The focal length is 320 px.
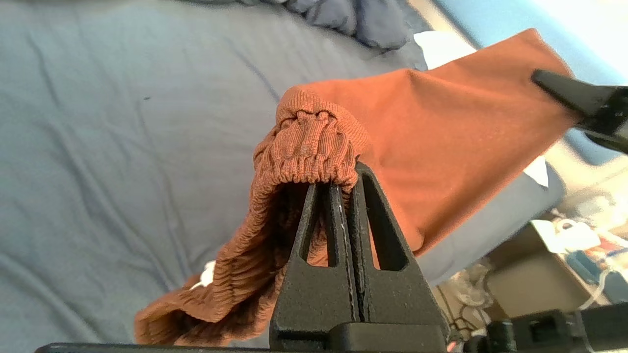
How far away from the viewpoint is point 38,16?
0.605m

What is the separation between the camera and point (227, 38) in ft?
2.750

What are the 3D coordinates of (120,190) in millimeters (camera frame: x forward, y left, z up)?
(491, 304, -18)

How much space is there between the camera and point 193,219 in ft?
1.709

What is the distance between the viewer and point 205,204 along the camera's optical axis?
1.789 ft

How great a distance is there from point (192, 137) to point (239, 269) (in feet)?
1.727

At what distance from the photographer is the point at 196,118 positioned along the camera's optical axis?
2.100 ft

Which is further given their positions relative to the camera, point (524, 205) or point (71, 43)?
point (524, 205)

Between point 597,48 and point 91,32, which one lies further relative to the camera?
point 597,48

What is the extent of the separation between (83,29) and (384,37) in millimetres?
934

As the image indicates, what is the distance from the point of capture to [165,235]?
0.486 m

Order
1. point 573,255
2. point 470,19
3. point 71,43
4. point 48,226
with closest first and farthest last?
point 48,226
point 71,43
point 573,255
point 470,19

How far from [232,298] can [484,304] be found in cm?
142.0

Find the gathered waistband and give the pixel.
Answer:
(309, 142)

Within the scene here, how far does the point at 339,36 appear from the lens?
1.153m

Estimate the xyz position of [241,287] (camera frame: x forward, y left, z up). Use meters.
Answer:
(0.142, 0.033, -0.048)

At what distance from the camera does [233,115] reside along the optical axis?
2.269ft

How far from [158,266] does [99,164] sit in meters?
0.194
